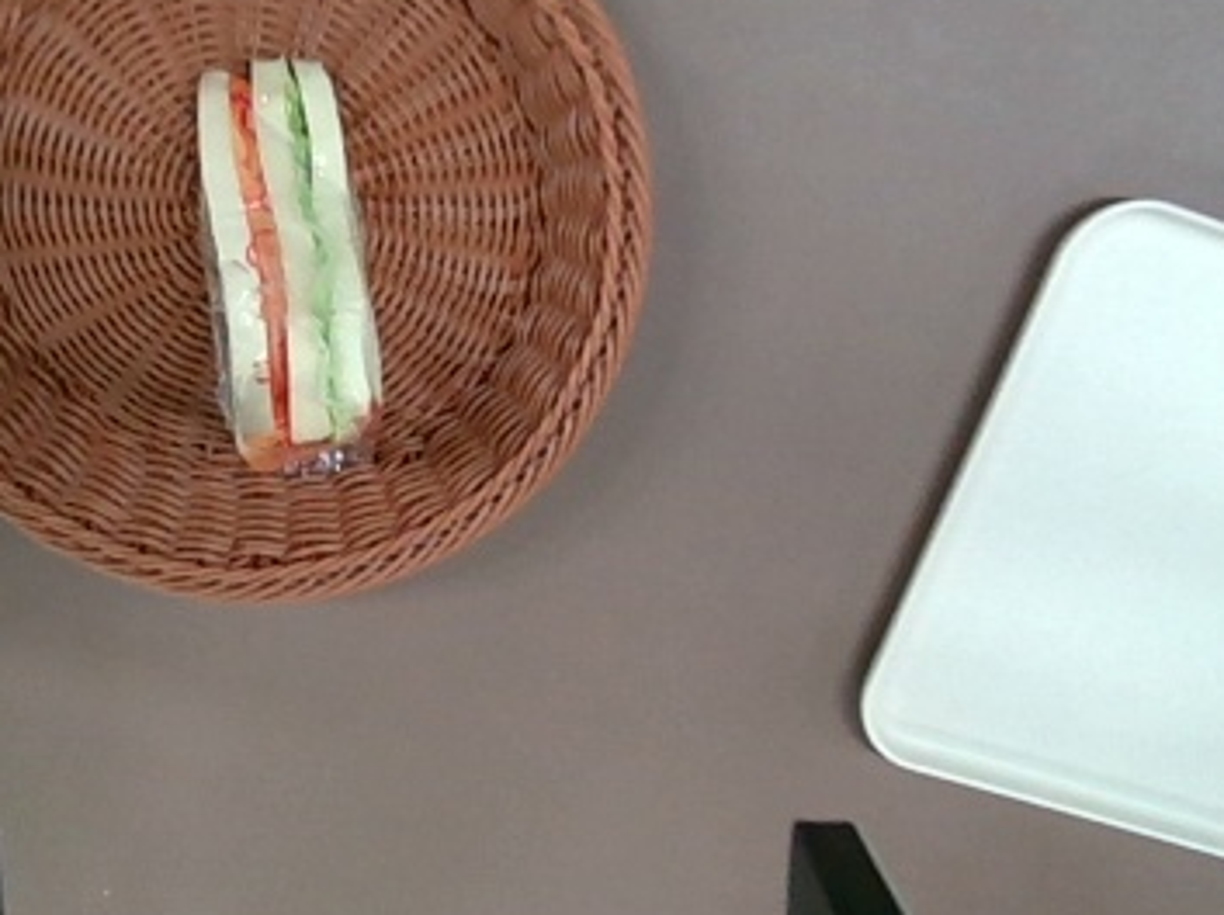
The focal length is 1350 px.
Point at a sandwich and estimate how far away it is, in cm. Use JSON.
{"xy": [299, 348], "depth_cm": 43.5}
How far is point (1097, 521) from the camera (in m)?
0.575
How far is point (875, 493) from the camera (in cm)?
57.4
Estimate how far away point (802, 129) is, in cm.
53.1
